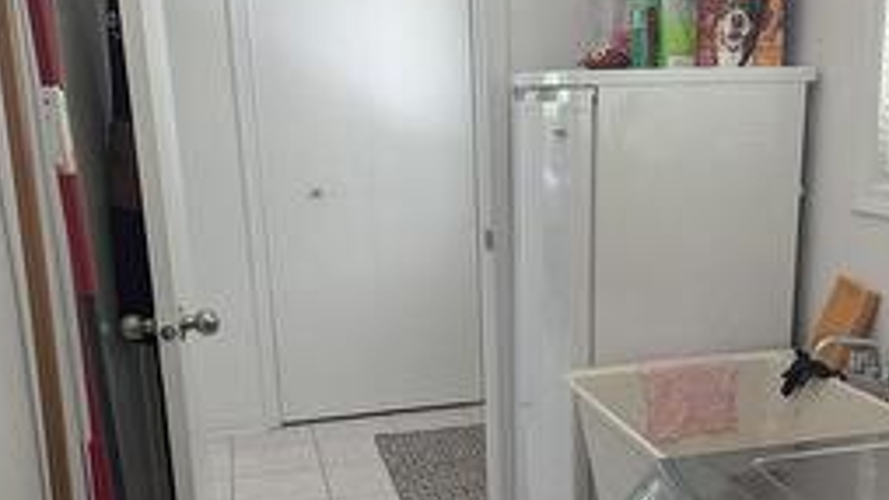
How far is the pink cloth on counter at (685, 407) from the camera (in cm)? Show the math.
Opposite edges: (645, 402), (737, 402)
Real span: about 19.0 cm
Span in pixels = 737 - 645 = 92 px
Focal length: about 1060 px
Depth = focal length * real span / span in pixels = 1060 * 19.0 / 92 = 218.9 cm
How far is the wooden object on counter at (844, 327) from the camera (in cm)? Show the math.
Opposite edges: (865, 281), (827, 363)
Real span: about 17.9 cm
Span in pixels = sqrt((865 - 827)^2 + (363 - 281)^2) = 90 px
Depth = focal length * real span / span in pixels = 1060 * 17.9 / 90 = 210.8 cm
